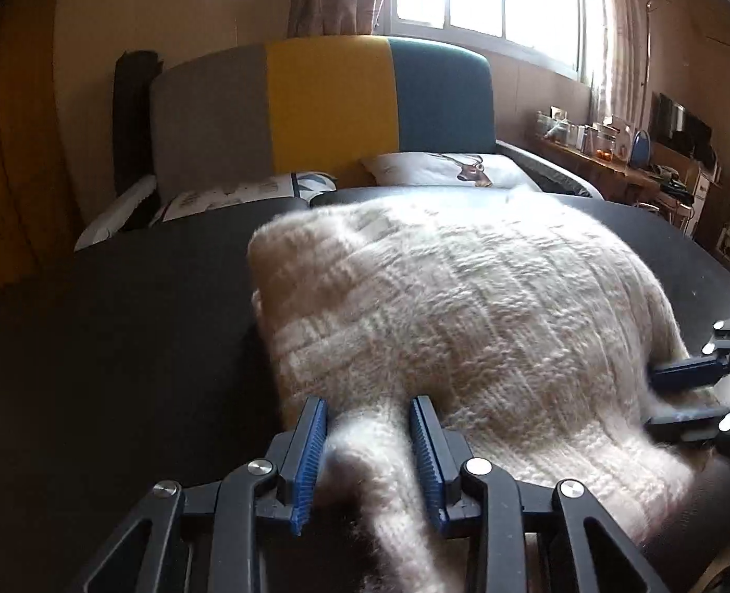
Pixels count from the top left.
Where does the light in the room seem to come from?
Daylight comes in through the bright window at the back.
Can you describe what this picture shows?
Robot grippers are holding a cream knitted garment on a dark surface, with a grey, yellow and blue backrest, cushions and a cluttered wooden desk behind it.
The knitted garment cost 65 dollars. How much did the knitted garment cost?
It cost 65 dollars.
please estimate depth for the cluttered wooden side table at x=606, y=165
Around 92.0 cm.
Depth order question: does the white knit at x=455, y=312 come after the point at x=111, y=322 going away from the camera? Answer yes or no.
No.
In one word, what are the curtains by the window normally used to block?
Light
